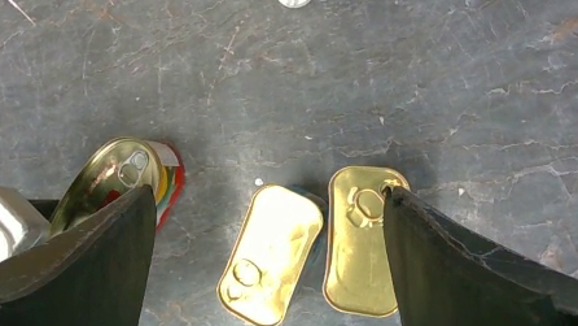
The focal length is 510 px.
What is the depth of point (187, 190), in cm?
44.0
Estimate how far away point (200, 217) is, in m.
0.43
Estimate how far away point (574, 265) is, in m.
0.35
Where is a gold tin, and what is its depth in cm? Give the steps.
Pixel: (283, 222)
Edge pixels: (242, 319), (295, 194)
Span in the image = sqrt((295 - 242)**2 + (319 - 194)**2) = 136 px
Actual span ~ 9.9 cm
Depth = focal length * actual span / span in the image = 510 * 9.9 / 136 = 37.1 cm
